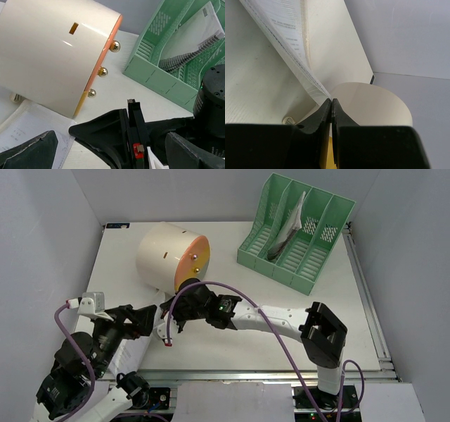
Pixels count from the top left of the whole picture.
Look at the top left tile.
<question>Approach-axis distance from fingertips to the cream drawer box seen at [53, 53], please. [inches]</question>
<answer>Roughly 7.7 inches</answer>
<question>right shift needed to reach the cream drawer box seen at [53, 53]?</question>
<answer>No</answer>
